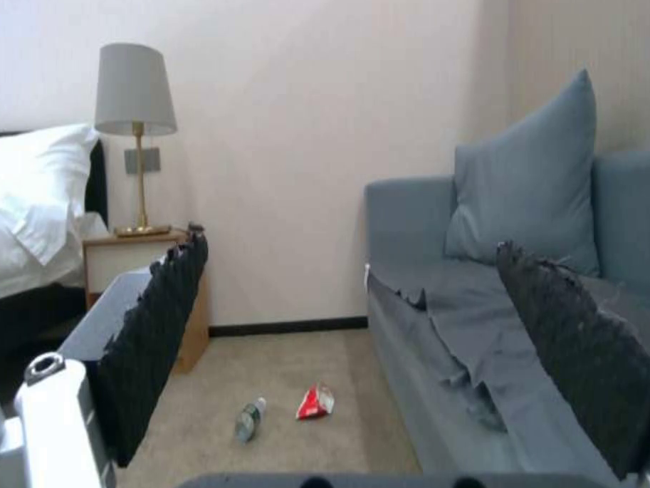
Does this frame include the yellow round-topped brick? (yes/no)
no

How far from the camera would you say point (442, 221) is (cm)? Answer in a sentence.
The depth is 165.6 centimetres.

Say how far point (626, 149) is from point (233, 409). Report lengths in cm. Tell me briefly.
About 142.1 centimetres apart.

